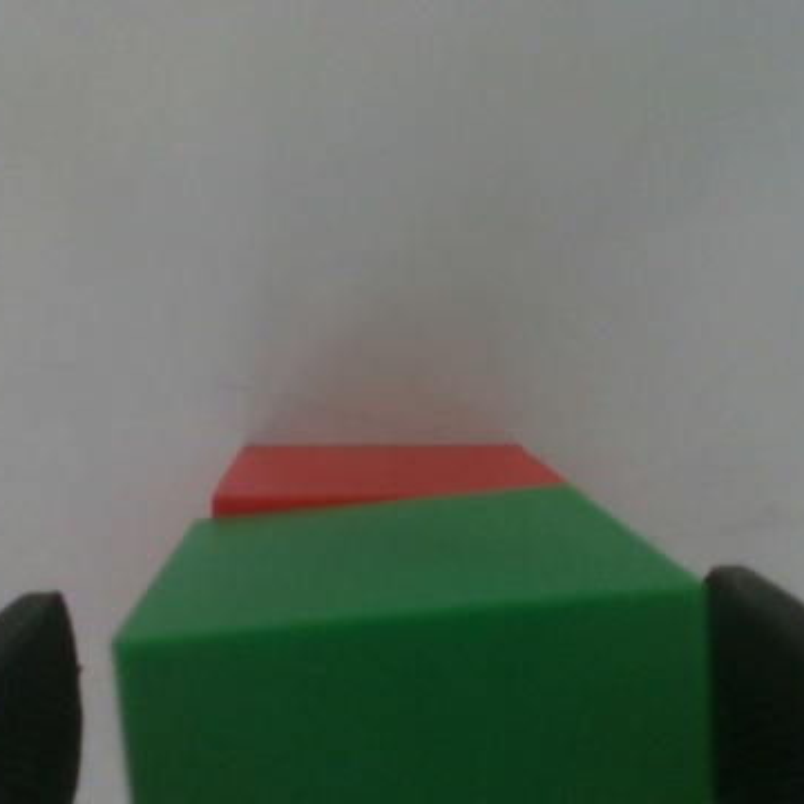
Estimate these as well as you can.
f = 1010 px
fingertips → the green cube: 4 centimetres.
